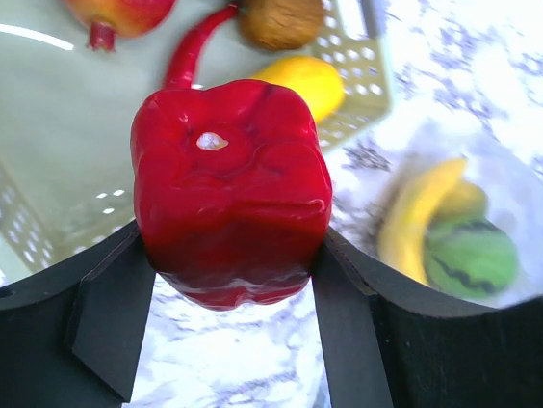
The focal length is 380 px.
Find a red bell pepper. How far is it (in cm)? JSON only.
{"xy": [231, 191], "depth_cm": 10.9}
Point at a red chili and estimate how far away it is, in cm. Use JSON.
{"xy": [190, 46], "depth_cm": 27.8}
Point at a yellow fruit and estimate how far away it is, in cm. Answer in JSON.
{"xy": [308, 85], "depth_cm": 29.2}
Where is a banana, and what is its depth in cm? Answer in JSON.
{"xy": [414, 215], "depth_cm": 38.1}
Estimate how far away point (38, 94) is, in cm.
25.4
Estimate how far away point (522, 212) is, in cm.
59.5
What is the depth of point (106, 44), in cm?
23.2
